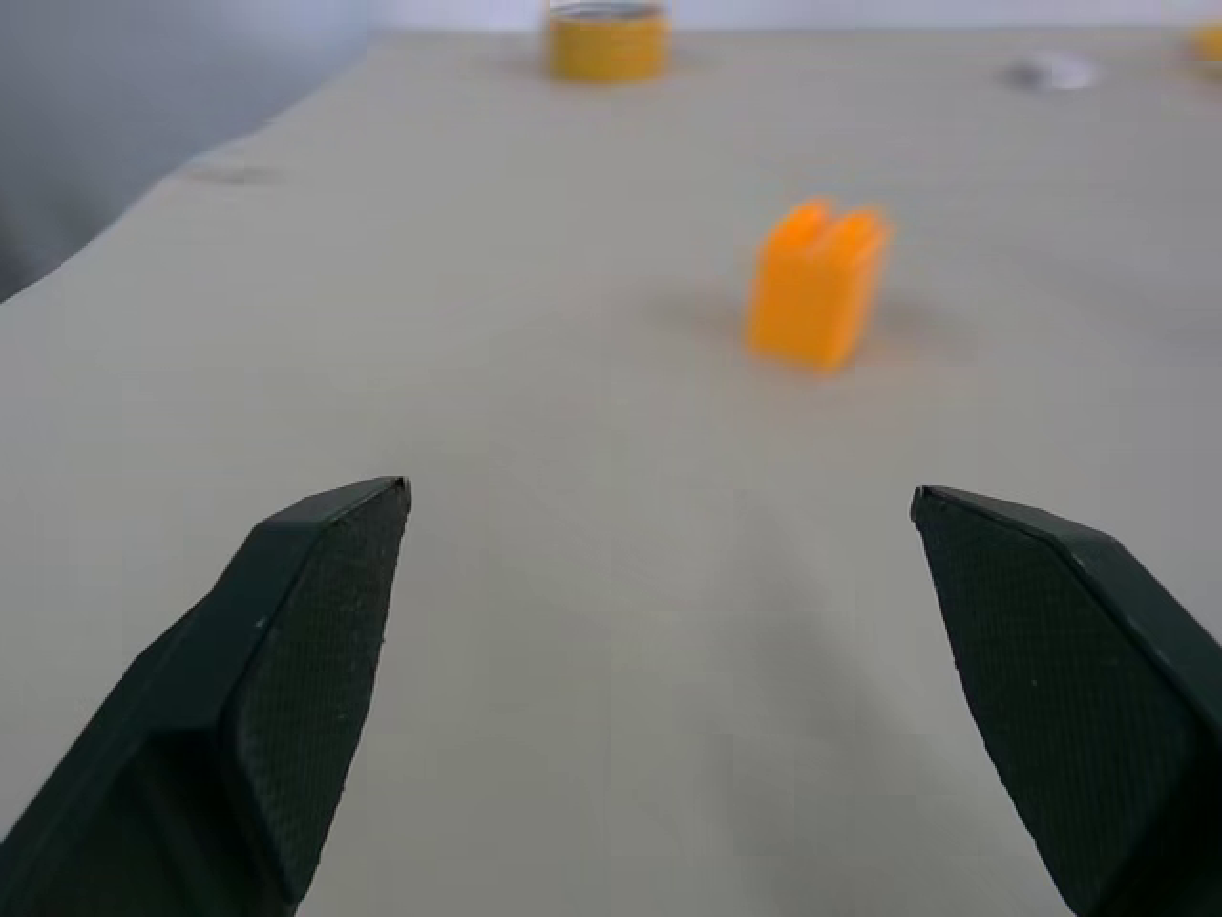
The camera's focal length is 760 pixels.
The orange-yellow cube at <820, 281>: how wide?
4 centimetres
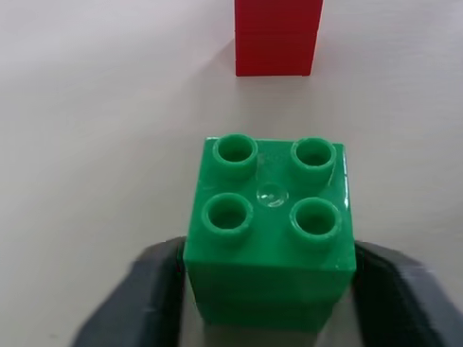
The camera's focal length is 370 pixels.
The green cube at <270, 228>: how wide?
3 centimetres
